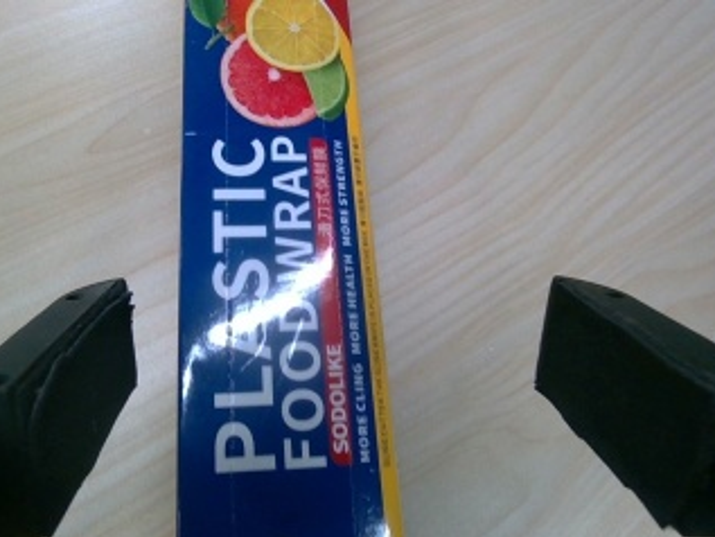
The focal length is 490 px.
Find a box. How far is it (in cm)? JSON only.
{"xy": [287, 445], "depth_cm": 11.0}
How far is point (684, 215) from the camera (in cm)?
21.5
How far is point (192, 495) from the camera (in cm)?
10.6
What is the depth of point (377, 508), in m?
0.109
